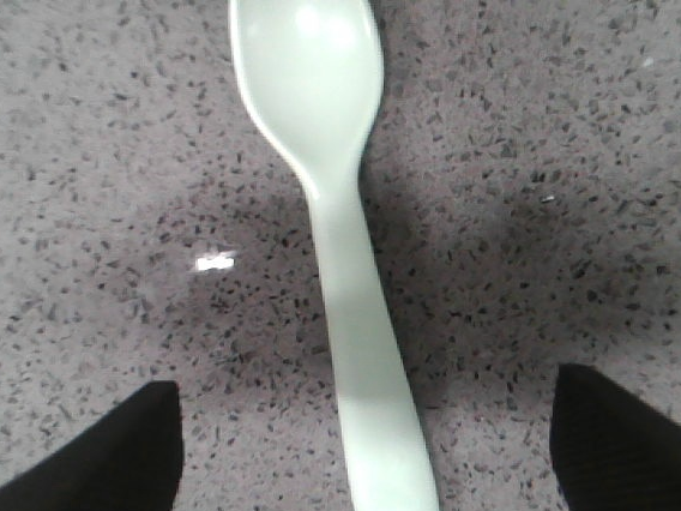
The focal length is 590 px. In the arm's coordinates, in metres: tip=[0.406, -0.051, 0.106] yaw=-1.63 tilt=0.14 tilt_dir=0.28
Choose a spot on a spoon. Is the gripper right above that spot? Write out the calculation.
Spoon: pixel (307, 54)
Spot straight below the gripper: (369, 362)
Gap right in the picture ≈ -0.015 m
Gap up in the picture ≈ 0.070 m
Picture right, in the arm's axes = (cos(yaw), sin(yaw)) = (cos(-1.63), sin(-1.63)) = (-0.059, -0.998)
Picture up, in the arm's axes = (-sin(yaw), cos(yaw)) = (0.998, -0.059)
Move = gap right · picture right + gap up · picture up = -0.015 · (-0.059, -0.998) + 0.070 · (0.998, -0.059) = (0.071, 0.011) m
New position = tip + move = (0.406, -0.051) + (0.071, 0.011) = (0.477, -0.040) m
Distance to move = √(0.071² + 0.011²) = 0.072 m
Lined up (within 0.02 m)? 0.072 ≥ 0.02, so no
